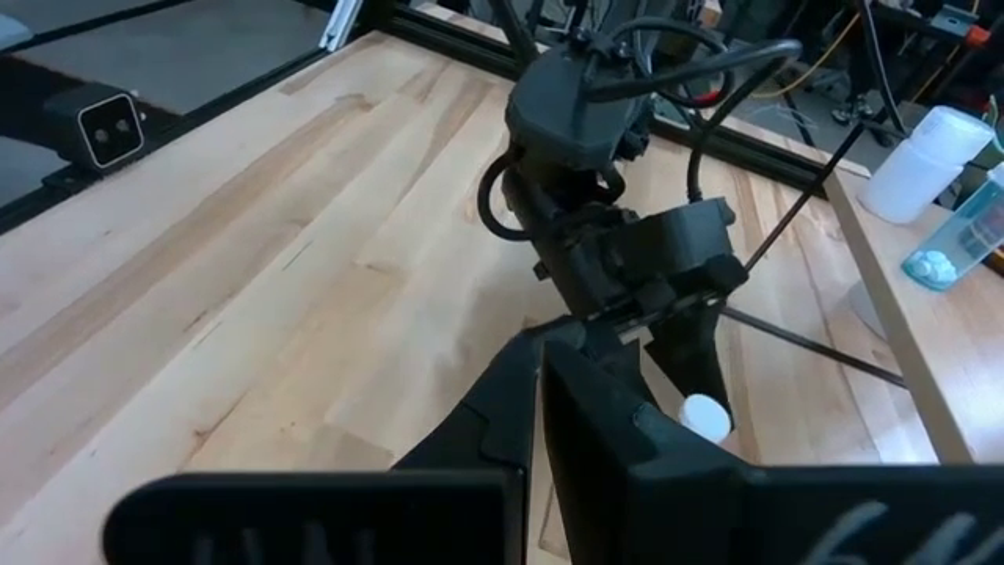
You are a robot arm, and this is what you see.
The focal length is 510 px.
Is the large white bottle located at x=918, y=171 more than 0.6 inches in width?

Yes.

